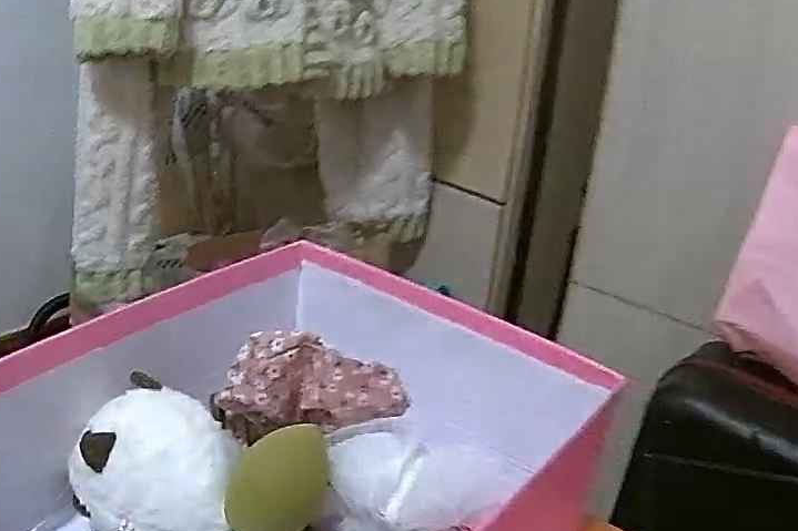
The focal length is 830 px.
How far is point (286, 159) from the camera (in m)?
1.451
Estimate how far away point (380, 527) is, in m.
0.357
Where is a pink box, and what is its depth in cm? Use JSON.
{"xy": [487, 381], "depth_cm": 42.1}
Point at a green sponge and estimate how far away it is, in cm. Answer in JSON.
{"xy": [278, 482], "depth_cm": 34.4}
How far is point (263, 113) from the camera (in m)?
1.438
